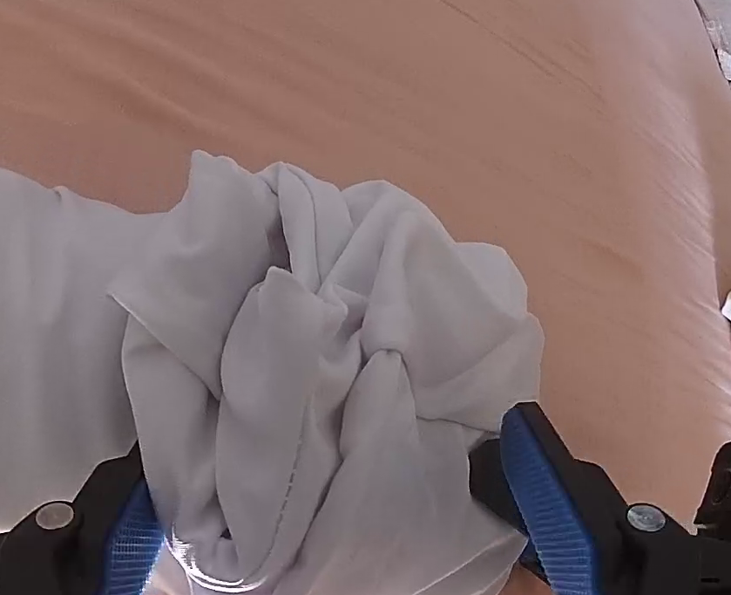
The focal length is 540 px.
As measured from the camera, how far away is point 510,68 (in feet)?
1.02

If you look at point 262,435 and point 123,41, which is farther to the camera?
point 123,41

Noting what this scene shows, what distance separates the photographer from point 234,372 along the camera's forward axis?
102 millimetres

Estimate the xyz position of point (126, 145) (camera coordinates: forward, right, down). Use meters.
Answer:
(0.174, -0.086, -0.054)

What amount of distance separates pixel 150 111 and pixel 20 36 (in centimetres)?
6.4

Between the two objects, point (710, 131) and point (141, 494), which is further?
point (710, 131)

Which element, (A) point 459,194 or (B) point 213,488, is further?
(A) point 459,194

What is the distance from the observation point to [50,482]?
0.12 metres

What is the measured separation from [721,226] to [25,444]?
1.899 feet

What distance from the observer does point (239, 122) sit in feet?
0.66

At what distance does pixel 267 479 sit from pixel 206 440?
0.01 metres

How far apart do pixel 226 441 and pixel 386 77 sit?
208mm

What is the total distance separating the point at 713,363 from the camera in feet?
1.23

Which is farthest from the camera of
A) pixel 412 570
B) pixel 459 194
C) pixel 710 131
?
pixel 710 131

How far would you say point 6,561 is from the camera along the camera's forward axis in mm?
60

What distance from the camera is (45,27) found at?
0.533 feet

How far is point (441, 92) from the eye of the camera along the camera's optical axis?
27.0 cm

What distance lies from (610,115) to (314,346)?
1.203 ft

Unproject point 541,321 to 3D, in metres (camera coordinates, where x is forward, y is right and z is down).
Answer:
(0.269, 0.092, 0.013)

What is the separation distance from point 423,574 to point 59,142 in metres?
0.18

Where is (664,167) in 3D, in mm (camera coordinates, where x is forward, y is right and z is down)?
(404, 261, -108)

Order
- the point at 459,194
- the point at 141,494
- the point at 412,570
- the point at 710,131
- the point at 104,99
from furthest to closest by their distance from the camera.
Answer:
the point at 710,131
the point at 459,194
the point at 104,99
the point at 412,570
the point at 141,494

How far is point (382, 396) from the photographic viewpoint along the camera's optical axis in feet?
0.37
